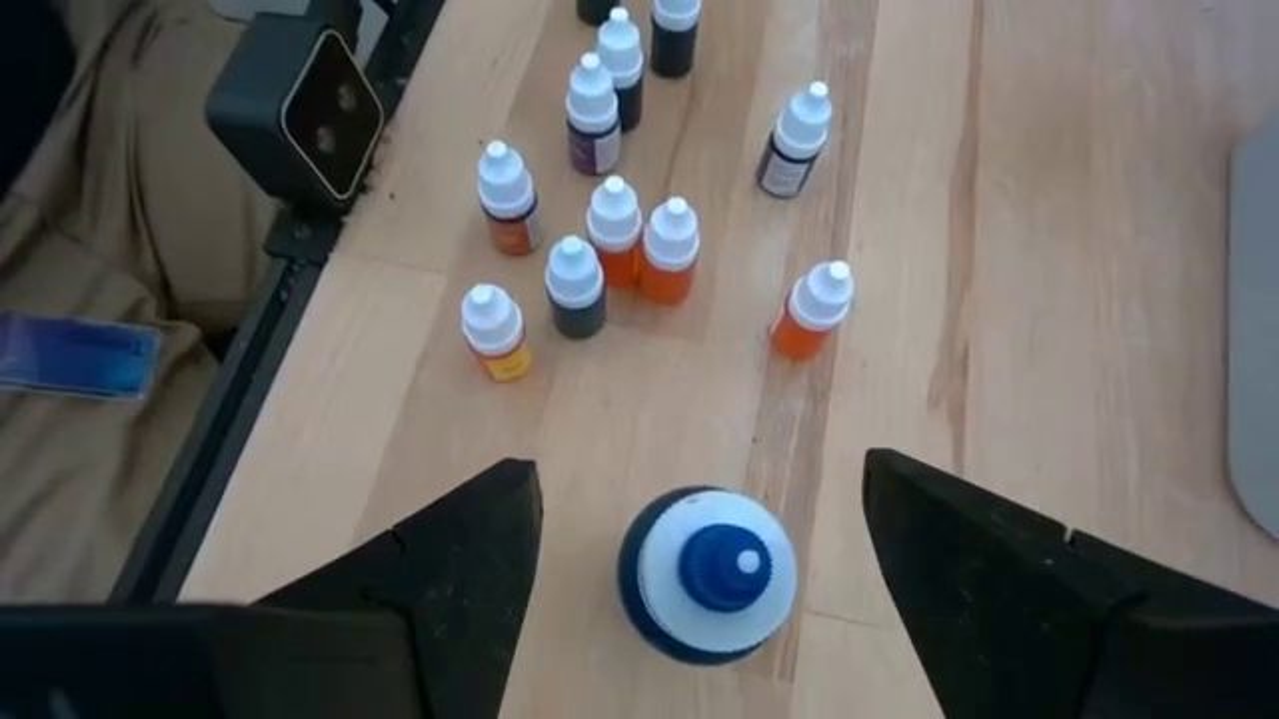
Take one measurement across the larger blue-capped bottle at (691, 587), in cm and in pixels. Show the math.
Physical size ≈ 3.2 cm
Endpoints: (644, 636), (768, 511)
Apparent size = √((768 − 644)² + (636 − 511)²) = 176 px
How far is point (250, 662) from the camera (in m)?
0.039
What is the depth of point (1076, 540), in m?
0.073
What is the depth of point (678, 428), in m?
0.217
